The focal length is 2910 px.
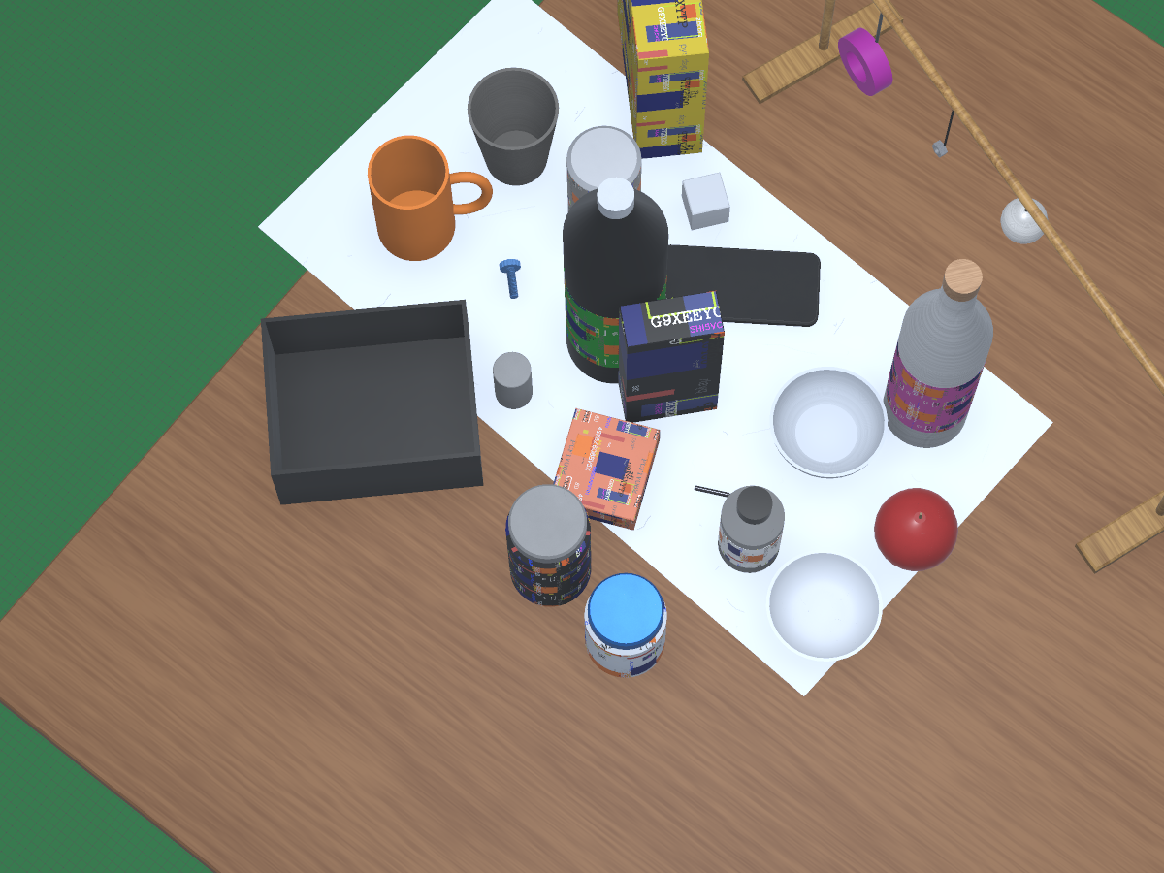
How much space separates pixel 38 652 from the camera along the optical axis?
2530 mm

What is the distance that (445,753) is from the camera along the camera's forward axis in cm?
249.6

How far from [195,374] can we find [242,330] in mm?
79

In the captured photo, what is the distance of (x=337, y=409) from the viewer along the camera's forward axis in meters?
2.600

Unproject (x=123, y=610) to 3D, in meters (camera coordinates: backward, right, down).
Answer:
(-2.542, -0.401, 0.152)

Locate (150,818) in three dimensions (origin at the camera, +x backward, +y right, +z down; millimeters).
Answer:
(-2480, -368, 326)

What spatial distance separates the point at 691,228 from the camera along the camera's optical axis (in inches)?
104.59

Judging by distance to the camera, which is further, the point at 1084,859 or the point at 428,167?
the point at 428,167

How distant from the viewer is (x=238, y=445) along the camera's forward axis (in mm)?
2593

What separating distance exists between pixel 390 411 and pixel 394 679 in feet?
0.808

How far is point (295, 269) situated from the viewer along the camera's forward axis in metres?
3.496

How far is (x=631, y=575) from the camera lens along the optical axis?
244.7 cm

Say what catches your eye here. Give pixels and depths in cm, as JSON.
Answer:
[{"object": "bin", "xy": [371, 402], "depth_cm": 260.3}, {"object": "phone", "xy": [749, 282], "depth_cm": 263.3}]

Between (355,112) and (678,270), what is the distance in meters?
1.028

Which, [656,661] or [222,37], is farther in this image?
[222,37]

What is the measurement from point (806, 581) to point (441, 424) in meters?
0.354

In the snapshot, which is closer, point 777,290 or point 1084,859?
point 1084,859

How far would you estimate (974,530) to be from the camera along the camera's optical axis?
2.560m
